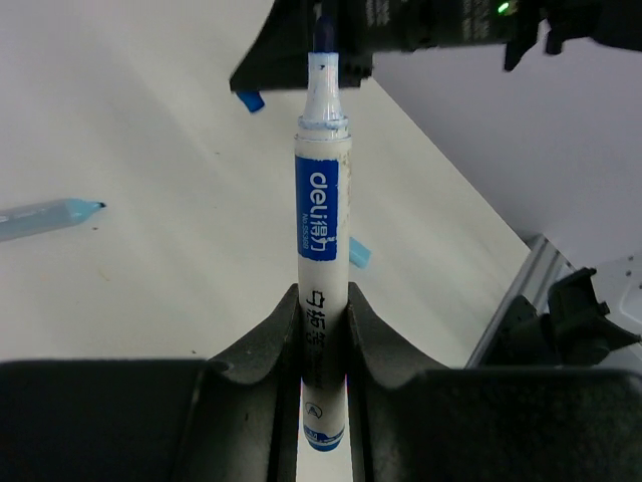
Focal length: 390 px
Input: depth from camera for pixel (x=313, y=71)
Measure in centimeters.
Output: Roughly 9.2 cm.
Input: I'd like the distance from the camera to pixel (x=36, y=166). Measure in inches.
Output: Around 13.4 in.
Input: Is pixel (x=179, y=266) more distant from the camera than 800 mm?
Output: no
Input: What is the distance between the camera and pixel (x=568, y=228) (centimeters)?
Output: Roughly 70.4 cm.
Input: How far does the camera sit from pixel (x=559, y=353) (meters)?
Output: Looks like 0.437 m.
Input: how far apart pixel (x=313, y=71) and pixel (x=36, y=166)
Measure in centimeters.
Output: 35.3 cm
